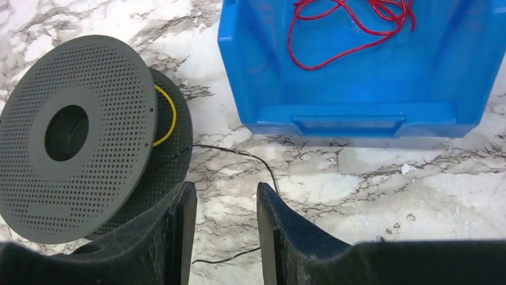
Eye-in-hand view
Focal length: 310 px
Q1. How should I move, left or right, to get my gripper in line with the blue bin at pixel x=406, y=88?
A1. Right

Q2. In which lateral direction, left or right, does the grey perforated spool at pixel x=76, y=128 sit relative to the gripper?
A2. Left

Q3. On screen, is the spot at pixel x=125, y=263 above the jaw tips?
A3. No

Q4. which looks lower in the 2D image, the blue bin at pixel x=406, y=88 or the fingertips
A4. The fingertips

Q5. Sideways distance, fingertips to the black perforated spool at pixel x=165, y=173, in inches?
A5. Left by 2.6 in

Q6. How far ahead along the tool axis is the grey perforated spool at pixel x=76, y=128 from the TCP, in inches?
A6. Around 5.9 in

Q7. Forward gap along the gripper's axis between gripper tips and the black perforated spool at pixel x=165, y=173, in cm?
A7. Around 10.2 cm

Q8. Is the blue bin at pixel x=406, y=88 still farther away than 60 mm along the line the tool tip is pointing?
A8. Yes

